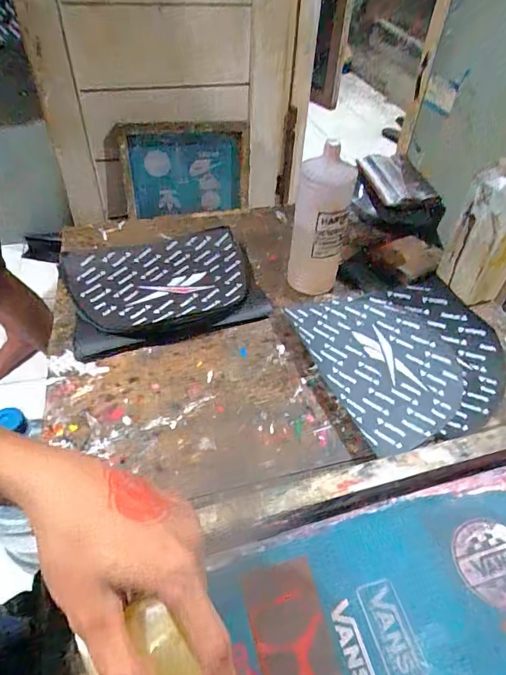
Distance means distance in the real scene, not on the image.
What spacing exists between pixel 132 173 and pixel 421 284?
4.043 ft

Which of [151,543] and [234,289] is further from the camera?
[234,289]

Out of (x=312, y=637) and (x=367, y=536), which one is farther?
(x=367, y=536)

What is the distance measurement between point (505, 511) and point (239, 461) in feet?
1.001

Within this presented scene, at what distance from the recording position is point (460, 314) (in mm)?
667

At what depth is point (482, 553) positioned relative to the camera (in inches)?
17.56

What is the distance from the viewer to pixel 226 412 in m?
0.566

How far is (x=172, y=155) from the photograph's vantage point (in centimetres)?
153.0

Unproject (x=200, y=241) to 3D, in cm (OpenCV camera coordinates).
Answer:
(-9.3, -17.1, 77.2)

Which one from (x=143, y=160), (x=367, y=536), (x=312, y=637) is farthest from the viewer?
(x=143, y=160)

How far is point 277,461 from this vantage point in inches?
20.40

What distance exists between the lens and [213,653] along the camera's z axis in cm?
22.5

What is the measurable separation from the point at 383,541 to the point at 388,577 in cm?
3.5

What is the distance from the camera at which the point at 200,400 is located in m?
0.577

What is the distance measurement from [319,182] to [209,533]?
49.2cm

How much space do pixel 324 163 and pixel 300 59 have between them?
110.9cm

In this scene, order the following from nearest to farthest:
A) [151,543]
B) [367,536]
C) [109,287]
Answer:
[151,543], [367,536], [109,287]

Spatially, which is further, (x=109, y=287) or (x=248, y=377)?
(x=109, y=287)

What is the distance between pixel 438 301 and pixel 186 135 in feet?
3.751

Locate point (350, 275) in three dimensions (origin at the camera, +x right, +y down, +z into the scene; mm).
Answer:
(172, -110, 755)

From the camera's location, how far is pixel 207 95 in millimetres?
1424

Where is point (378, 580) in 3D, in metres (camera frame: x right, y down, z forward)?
(0.124, 0.241, 0.424)

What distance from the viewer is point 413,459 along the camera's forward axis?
477 mm
